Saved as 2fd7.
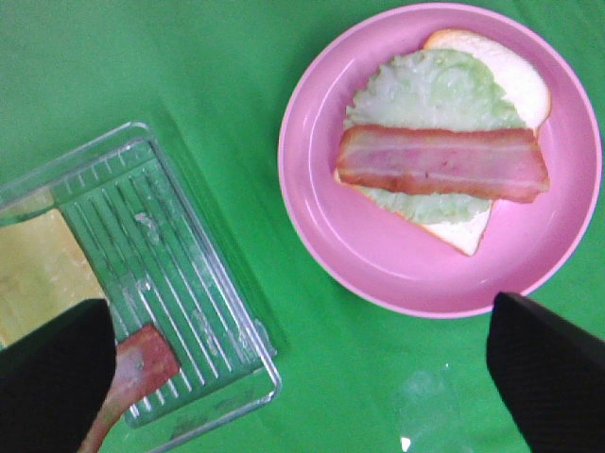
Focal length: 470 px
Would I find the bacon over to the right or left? right
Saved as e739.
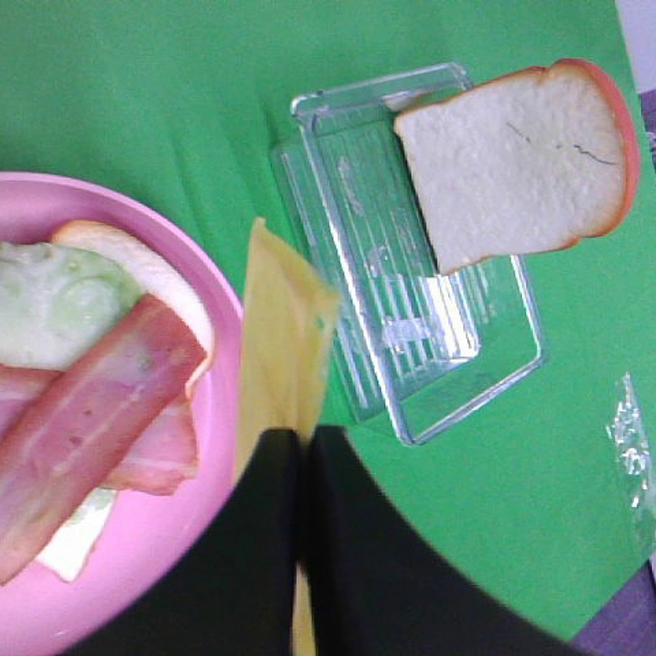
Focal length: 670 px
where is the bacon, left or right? left
